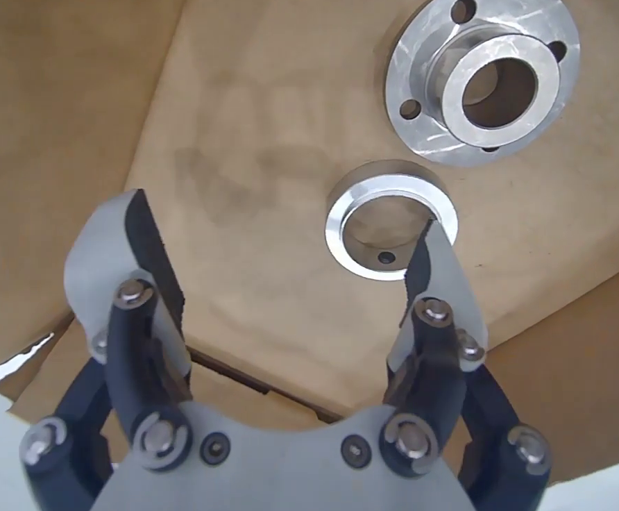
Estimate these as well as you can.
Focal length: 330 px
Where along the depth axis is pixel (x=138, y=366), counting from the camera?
It's about 7.1 centimetres away.
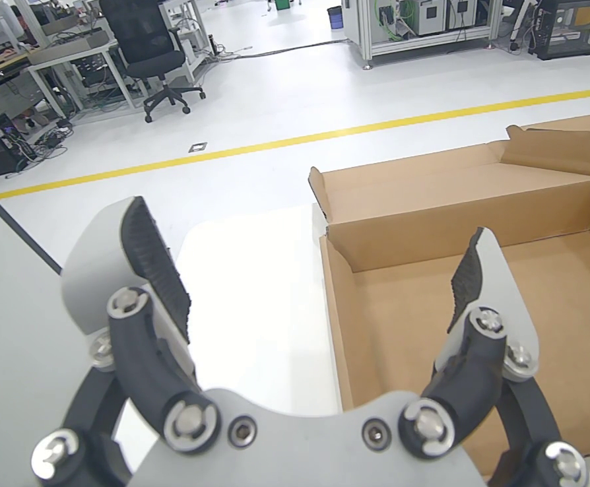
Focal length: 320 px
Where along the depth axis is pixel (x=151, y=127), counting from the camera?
It's about 268.6 centimetres away.
